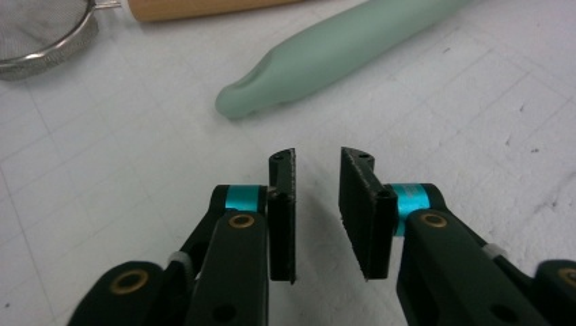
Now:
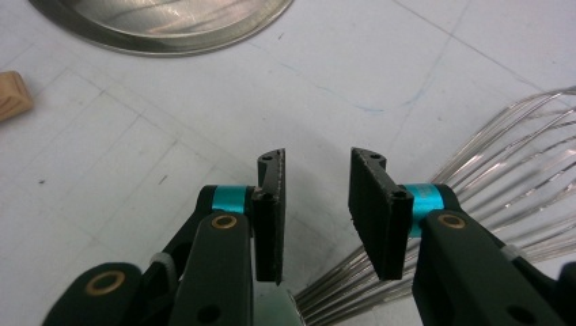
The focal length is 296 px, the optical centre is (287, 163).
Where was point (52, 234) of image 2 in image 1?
[366, 63]
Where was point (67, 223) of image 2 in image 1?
[376, 59]
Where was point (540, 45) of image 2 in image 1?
out of view
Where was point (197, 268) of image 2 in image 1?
on the gripper
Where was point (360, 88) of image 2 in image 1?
out of view
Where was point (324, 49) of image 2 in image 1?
out of view
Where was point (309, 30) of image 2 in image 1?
out of view
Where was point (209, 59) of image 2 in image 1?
out of view
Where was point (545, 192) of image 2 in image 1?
out of view
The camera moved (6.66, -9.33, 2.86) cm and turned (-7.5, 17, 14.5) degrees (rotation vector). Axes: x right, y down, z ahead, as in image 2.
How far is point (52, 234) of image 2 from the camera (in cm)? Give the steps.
Match in image 1: (366, 63)
Lens distortion: small
Without the rotation = (366, 63) rotated by (7.5, -17, -14.5) degrees = (246, 14)
Shift in y = 14 - 234 = -220 px
Pixels from centre = 14 - 163 = -149 px
Depth = (focal length · move down - pixels from centre · move ahead) / shift = (296 · (-9.33) - (-149) · 2.86) / (-220) = (-2761.68 - (-426.14)) / (-220) = -2335.54 / (-220) = 10.6 cm
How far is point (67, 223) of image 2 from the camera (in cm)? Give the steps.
Match in image 1: (376, 59)
Lens distortion: small
Without the rotation = (376, 59) rotated by (7.5, -17, -14.5) degrees = (255, 9)
Shift in y = 9 - 223 = -214 px
Pixels from centre = 9 - 163 = -154 px
Depth = (focal length · move down - pixels from centre · move ahead) / shift = (296 · (-9.33) - (-154) · 2.86) / (-214) = (-2761.68 - (-440.44)) / (-214) = -2321.24 / (-214) = 10.8 cm
